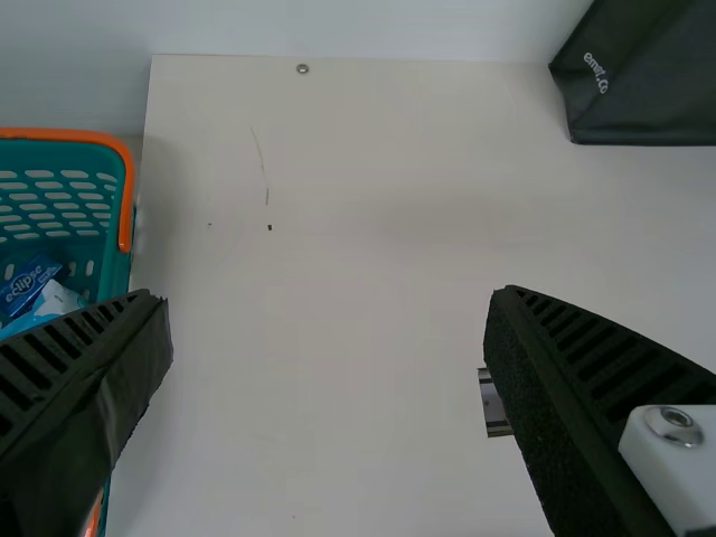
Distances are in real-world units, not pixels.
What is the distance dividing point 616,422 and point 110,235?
1.212ft

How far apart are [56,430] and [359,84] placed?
501 mm

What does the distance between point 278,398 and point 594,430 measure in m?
0.336

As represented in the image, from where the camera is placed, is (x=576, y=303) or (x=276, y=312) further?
(x=576, y=303)

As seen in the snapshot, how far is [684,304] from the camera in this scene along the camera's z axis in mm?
452

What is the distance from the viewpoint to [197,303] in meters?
0.397

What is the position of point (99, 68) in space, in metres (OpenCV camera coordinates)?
(-0.301, -0.224, 0.501)

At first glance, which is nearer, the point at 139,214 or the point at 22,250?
the point at 139,214

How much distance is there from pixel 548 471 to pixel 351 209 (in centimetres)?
38.5

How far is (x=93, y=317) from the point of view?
0.318 feet

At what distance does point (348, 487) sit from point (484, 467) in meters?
0.118

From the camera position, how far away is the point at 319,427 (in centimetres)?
36.9

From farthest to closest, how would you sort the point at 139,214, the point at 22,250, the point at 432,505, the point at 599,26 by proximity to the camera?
the point at 22,250 → the point at 599,26 → the point at 139,214 → the point at 432,505

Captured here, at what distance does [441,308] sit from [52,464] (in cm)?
37.5

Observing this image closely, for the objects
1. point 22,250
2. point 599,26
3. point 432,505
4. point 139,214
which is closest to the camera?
point 432,505

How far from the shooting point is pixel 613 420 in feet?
0.228

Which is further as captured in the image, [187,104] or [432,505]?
[187,104]

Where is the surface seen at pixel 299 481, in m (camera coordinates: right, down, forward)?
(-0.048, 0.179, 0.353)

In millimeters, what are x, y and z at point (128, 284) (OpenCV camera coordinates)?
(-206, 21, 389)

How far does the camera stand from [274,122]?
477 mm

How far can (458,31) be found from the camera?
1.650ft

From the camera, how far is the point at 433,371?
0.398 metres

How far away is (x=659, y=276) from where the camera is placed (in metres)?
0.461
